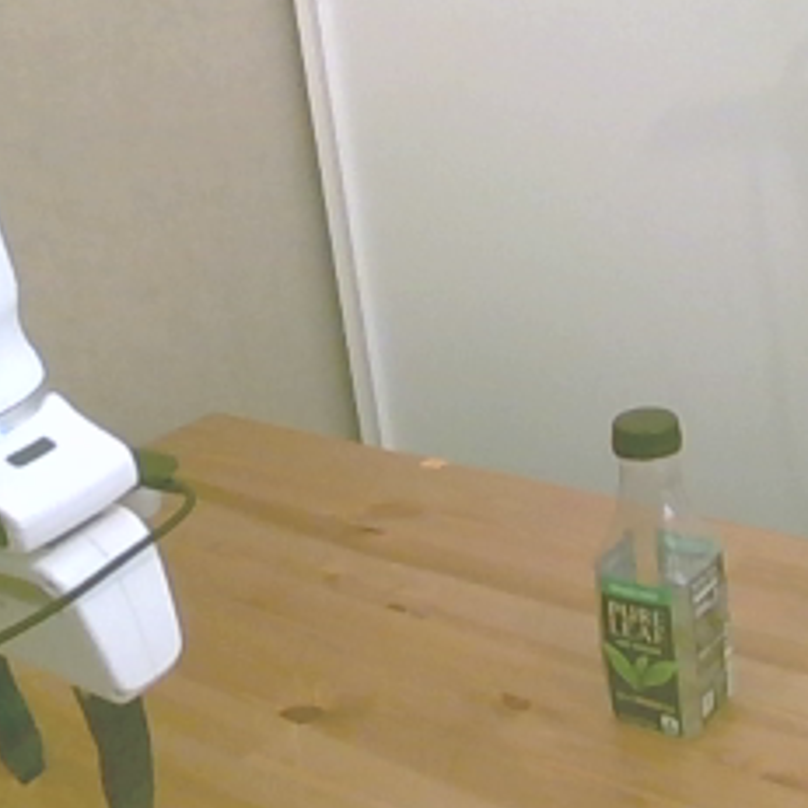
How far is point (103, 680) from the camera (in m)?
0.581
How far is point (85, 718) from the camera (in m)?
0.623
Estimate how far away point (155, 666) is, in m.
0.582
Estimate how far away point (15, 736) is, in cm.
69.5
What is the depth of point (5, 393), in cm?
58.7
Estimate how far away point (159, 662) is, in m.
0.583
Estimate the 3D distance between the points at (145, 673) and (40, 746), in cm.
16.9
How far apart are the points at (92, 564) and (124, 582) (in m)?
0.016
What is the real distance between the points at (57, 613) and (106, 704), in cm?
5.4
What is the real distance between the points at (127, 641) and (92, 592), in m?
0.027
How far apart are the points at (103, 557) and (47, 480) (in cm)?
3.9
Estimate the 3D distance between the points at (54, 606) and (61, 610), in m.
0.005
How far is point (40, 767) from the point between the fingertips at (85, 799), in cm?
4.0
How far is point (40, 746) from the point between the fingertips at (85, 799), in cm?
4.3
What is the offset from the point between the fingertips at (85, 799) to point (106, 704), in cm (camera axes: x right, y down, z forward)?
2.6, -6.9, -6.9
